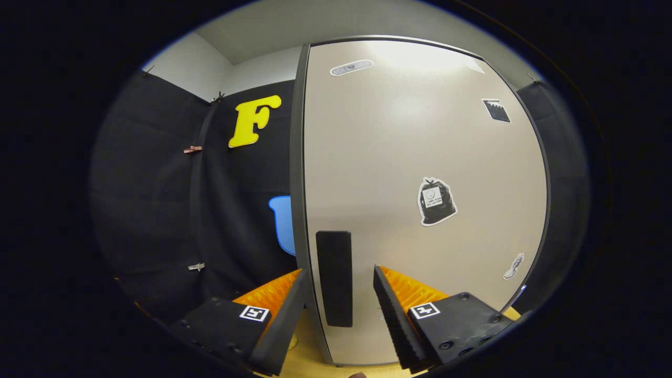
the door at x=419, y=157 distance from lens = 6.3 in
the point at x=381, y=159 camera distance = 6.5 in
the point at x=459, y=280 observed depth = 5.8 in
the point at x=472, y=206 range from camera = 5.9 in
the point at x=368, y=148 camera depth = 6.6 in
